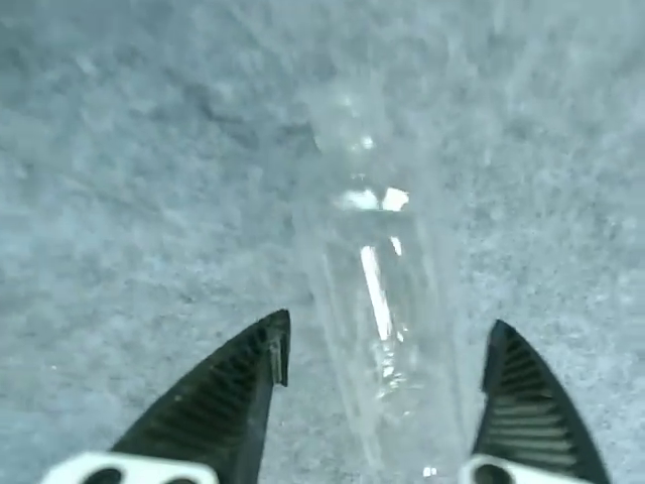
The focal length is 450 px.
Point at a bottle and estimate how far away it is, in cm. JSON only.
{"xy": [366, 249], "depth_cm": 14.8}
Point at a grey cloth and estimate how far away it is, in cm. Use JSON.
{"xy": [151, 115], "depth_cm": 13.2}
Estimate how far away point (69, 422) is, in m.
0.174
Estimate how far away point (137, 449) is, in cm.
7.6
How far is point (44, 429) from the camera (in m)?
0.176
